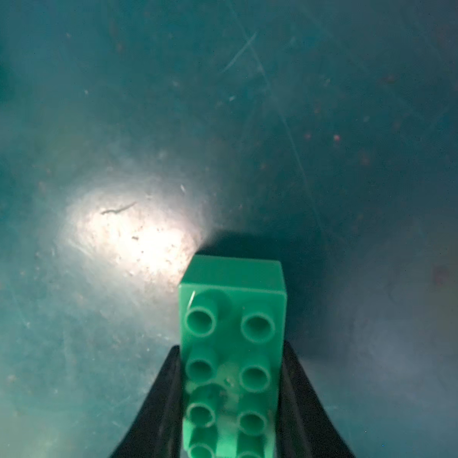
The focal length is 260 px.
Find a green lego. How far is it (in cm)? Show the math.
Pixel: (231, 291)
Endpoints: (181, 356), (281, 356)
Apparent span = 281 - 181 = 100 px
Actual span ≈ 3.1 cm
Distance = focal length * actual span / apparent span = 260 * 3.1 / 100 = 8.1 cm
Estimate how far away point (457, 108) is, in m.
0.072
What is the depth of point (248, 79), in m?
0.078
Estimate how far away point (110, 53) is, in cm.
8.2
